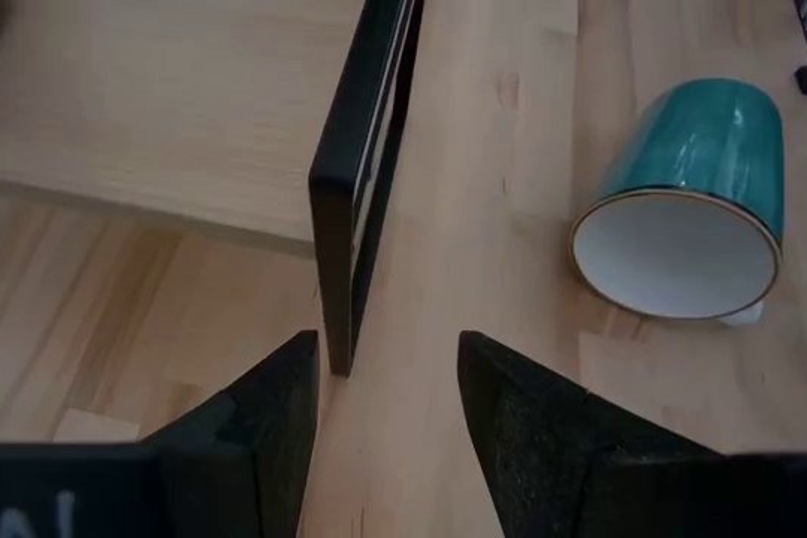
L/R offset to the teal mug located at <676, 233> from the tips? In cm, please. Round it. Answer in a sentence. The side offset from the fingertips to the teal mug located at <676, 233> works out to 15 centimetres right.
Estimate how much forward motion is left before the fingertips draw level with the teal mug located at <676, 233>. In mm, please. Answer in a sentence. Projected onto the approach axis, the distance from the fingertips to the teal mug located at <676, 233> comes to 142 millimetres.
